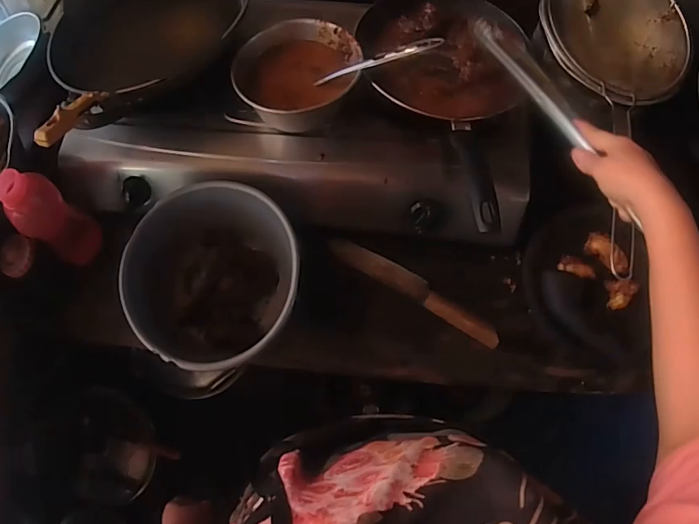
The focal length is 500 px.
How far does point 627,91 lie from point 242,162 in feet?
1.844

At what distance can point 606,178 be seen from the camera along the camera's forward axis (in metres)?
0.402

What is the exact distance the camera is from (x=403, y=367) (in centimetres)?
67.6

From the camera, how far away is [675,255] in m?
0.343

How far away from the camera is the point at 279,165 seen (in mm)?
684

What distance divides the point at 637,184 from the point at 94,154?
695mm

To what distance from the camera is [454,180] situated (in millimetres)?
660

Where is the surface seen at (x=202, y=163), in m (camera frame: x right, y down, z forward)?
(-0.209, -0.141, 0.679)

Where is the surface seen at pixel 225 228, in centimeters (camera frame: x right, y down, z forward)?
(-18.2, -4.9, 71.6)

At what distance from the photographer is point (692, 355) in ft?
1.052

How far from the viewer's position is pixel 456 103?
0.638 meters

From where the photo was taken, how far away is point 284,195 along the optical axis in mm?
698

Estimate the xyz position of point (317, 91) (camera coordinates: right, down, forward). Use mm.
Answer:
(-45, -225, 637)

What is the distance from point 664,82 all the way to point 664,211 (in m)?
0.411

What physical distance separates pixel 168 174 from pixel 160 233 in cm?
8.6

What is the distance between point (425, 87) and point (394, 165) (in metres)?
0.118

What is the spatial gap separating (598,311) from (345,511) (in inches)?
20.25

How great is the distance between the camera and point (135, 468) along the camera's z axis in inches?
44.59
